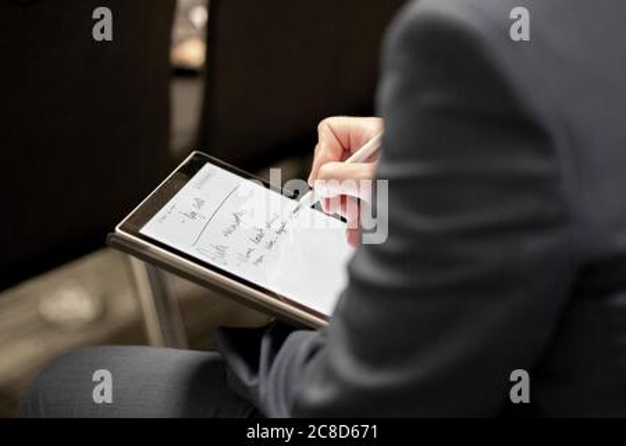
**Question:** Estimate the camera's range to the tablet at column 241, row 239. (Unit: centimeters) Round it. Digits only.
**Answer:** 118

